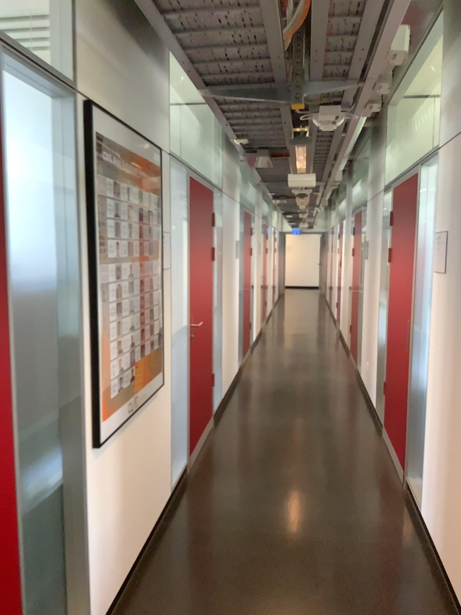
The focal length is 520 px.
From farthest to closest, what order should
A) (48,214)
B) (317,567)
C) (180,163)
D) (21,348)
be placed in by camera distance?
(180,163) → (317,567) → (48,214) → (21,348)

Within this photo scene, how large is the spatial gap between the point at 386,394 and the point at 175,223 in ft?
7.82

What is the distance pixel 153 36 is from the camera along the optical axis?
2584 millimetres

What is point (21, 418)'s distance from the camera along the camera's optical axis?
1615 millimetres

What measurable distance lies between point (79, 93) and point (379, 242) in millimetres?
3316

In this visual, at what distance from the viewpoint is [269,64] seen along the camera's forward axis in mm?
2004

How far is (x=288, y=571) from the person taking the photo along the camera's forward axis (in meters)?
2.57

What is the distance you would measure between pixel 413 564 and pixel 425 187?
2177mm

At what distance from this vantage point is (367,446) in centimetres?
415

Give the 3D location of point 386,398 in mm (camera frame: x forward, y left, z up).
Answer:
(4336, -1320, -824)

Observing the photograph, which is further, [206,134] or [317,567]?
[206,134]

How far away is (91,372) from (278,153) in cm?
266

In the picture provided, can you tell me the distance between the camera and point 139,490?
2539 mm

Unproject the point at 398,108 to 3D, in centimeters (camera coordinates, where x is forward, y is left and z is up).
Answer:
(403, -132, 150)

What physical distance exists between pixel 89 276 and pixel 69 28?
2.82 ft

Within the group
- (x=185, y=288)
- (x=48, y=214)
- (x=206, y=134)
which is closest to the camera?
(x=48, y=214)

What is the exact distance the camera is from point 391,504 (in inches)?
128

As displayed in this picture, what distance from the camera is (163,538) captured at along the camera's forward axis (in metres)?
2.85

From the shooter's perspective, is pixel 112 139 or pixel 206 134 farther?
pixel 206 134

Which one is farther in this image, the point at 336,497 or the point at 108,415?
the point at 336,497

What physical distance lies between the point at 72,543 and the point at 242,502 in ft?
4.87

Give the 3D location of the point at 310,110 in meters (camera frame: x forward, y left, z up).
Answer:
(2.60, -0.40, 0.96)

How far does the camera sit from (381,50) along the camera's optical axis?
1.87m
